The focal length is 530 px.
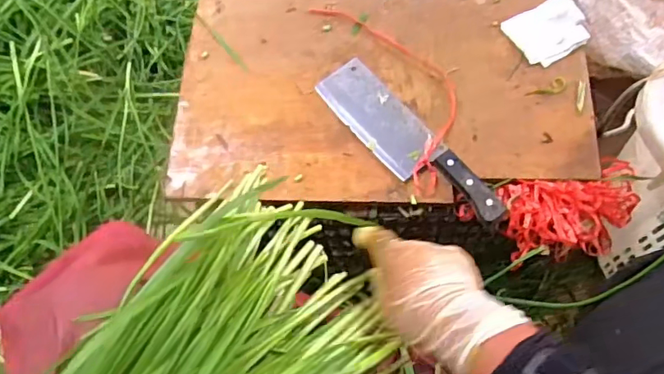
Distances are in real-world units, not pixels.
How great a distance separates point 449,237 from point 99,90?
670 mm

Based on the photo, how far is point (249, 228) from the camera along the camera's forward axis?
0.439m

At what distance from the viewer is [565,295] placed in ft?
2.670

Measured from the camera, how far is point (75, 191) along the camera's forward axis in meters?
0.906

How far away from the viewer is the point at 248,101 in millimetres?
675

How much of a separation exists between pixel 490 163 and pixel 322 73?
0.237 m

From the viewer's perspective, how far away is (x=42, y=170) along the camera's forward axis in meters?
0.899

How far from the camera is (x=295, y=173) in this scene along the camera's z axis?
24.69 inches

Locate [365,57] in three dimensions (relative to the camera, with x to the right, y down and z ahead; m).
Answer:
(0.044, -0.164, 0.681)

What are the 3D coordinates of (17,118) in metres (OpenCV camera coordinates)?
(-0.504, -0.108, 0.905)

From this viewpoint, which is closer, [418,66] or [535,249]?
[535,249]

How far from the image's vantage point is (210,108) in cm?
67.3

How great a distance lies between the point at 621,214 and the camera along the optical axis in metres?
0.565

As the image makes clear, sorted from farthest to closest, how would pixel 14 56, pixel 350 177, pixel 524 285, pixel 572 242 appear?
pixel 14 56 > pixel 524 285 > pixel 350 177 > pixel 572 242

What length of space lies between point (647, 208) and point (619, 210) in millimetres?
117

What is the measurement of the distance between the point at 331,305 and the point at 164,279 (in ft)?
0.442

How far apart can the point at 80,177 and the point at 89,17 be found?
295 millimetres

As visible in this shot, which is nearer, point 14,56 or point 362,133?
point 362,133

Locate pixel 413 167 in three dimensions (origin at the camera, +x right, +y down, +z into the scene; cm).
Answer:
(9.4, -2.2, 60.7)

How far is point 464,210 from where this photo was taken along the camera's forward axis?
1.897ft

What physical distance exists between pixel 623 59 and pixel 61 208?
2.850ft

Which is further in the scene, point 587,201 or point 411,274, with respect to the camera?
point 587,201

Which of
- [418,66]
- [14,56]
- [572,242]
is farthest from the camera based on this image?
[14,56]
